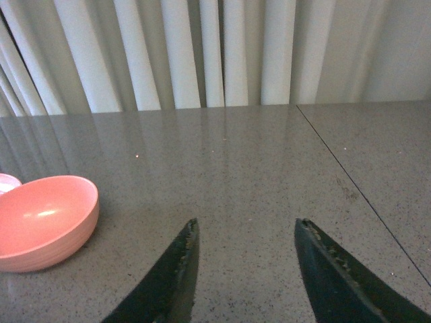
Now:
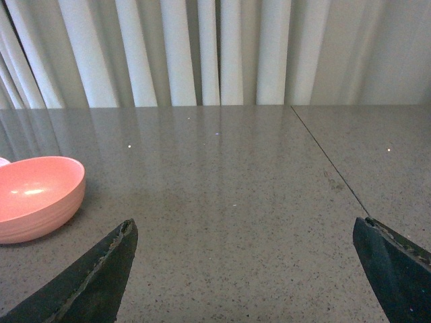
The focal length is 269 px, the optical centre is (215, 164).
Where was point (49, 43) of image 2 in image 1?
[48, 49]
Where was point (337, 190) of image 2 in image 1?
[351, 199]
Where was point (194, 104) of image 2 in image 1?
[198, 106]
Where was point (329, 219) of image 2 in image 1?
[347, 232]
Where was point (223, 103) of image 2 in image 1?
[227, 105]
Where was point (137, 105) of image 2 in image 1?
[140, 109]
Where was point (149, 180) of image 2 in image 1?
[161, 194]
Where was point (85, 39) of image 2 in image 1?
[85, 44]
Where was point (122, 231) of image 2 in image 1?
on the gripper
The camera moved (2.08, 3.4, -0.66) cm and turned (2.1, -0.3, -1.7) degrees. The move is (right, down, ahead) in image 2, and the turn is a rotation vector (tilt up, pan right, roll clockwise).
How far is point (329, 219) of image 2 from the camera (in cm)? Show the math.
In image 1: (347, 232)
Lens distortion: small
Without the rotation = (347, 232) rotated by (-2.1, 0.3, 1.7) degrees = (348, 247)
Disparity in y = 247 - 219 = 28 px
Pixels from centre = 247 - 164 = 83 px
Depth = (focal length * move down - pixels from centre * move ahead) / disparity = (269 * 3.4 - 83 * (-0.66)) / 28 = (914.6 - (-54.78)) / 28 = 969.38 / 28 = 34.6 cm
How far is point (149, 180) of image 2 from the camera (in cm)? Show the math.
In image 1: (161, 194)
Lens distortion: small
Without the rotation = (161, 194) rotated by (-2.1, 0.3, 1.7) degrees = (161, 202)
Disparity in y = 202 - 180 = 22 px
Pixels from centre = 202 - 164 = 38 px
Depth = (focal length * move down - pixels from centre * move ahead) / disparity = (269 * 3.4 - 38 * (-0.66)) / 22 = (914.6 - (-25.08)) / 22 = 939.68 / 22 = 42.7 cm
